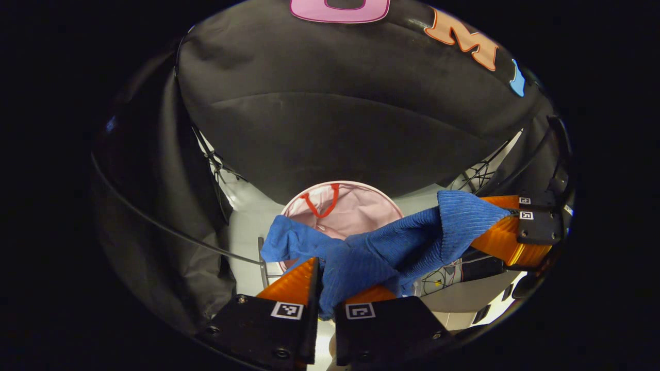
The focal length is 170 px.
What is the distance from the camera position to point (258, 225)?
684 mm

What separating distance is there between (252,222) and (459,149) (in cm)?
97.1

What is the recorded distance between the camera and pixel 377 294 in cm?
8.0

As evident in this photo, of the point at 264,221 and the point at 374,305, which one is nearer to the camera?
the point at 374,305

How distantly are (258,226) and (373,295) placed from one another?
2.328ft

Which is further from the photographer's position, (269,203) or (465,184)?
(465,184)

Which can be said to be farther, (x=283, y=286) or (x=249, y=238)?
(x=249, y=238)

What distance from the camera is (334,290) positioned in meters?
0.085

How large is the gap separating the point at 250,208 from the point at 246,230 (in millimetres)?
120

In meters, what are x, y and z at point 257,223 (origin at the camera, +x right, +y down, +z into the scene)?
(-0.331, 0.182, 0.688)

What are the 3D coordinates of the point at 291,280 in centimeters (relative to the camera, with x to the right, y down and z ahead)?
(-2.7, 7.5, 9.8)

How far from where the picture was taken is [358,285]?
0.291 feet

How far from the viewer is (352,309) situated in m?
0.061

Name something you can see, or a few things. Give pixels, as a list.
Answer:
- pink laundry hamper [356,206]
- blue garment [381,247]

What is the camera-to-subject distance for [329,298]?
0.079 meters

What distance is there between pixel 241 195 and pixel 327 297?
2.594ft

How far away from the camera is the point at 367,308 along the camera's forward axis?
0.060m

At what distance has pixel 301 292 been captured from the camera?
0.084 meters
